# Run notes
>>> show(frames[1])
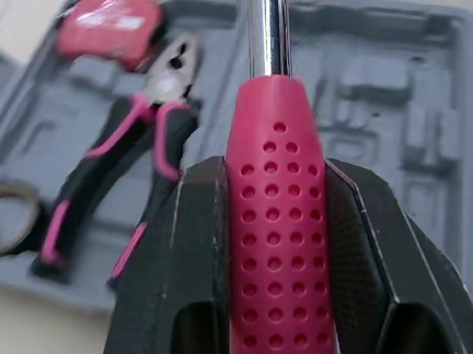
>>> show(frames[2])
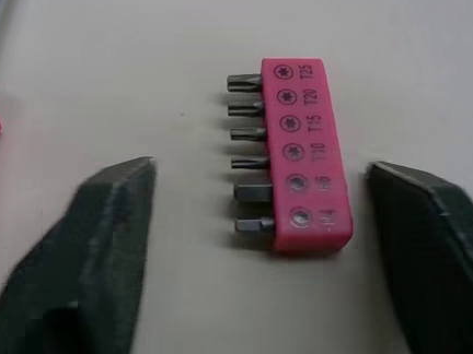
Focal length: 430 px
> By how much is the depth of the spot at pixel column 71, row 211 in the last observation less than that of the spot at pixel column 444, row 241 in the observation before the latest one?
4.4 inches
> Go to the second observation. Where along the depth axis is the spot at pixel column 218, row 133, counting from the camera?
approximately 4.2 inches
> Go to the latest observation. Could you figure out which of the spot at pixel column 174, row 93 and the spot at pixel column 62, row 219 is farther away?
the spot at pixel column 174, row 93
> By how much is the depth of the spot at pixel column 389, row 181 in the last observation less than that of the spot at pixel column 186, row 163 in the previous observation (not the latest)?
5.0 inches
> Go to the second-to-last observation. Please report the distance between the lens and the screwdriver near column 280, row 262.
approximately 3.2 inches
